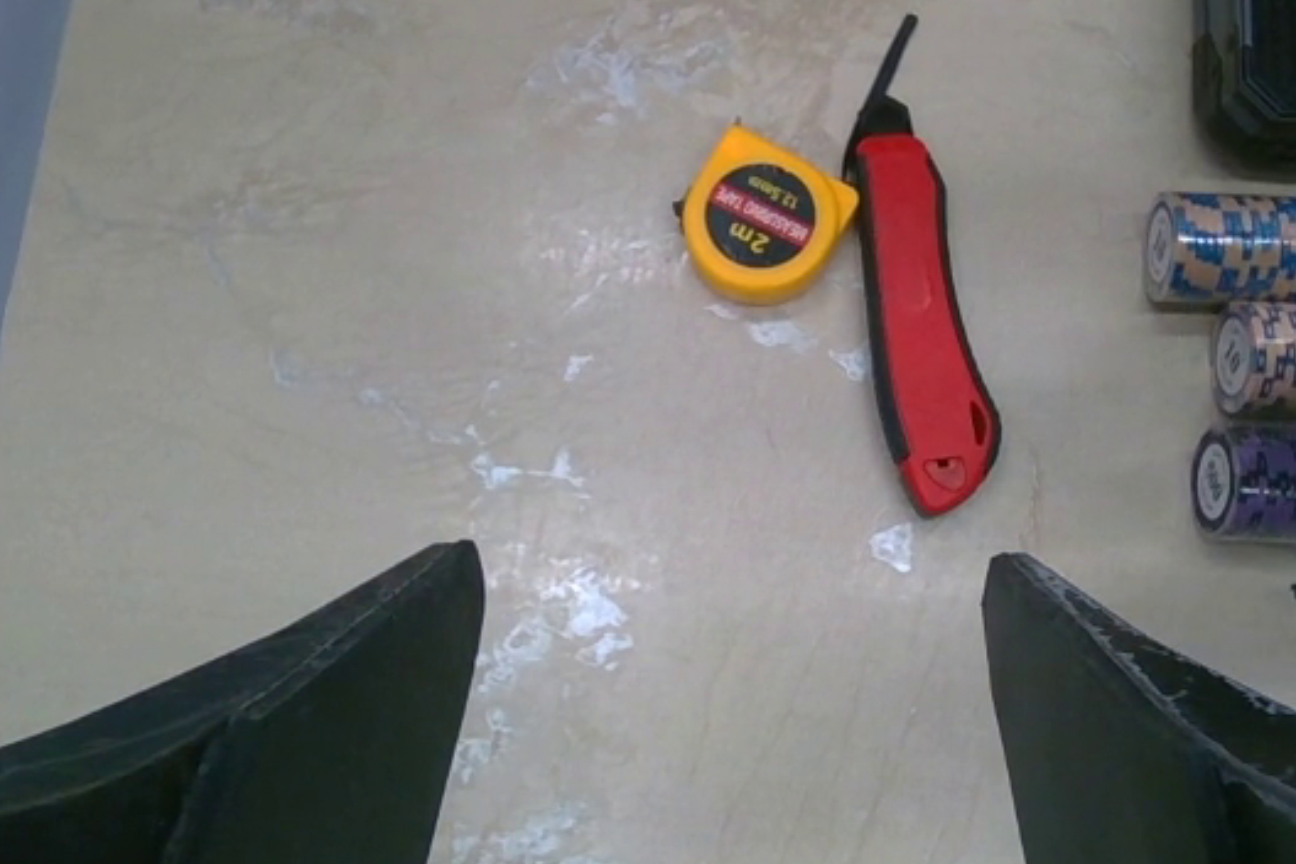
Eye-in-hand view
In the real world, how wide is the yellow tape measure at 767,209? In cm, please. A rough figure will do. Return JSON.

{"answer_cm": 6}

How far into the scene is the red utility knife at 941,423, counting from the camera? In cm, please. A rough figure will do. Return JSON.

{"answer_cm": 37}

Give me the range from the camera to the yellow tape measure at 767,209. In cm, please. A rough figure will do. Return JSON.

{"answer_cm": 38}

